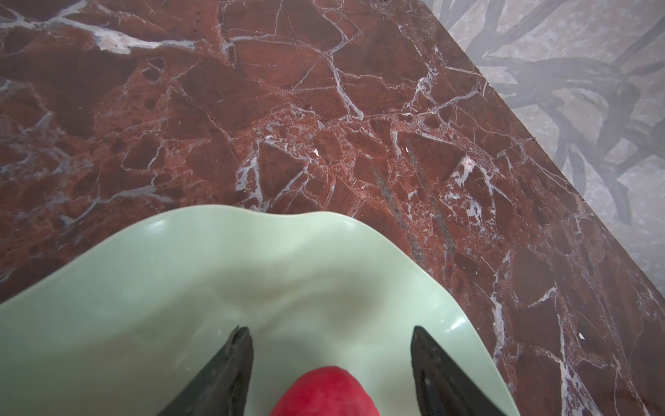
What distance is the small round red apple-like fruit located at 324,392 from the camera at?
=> 10.3 cm
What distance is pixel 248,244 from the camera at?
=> 10.1 cm
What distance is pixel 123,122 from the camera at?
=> 15.5 cm
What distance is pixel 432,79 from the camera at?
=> 31.3 cm
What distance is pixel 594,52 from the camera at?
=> 32.8 cm
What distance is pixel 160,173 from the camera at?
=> 15.2 cm
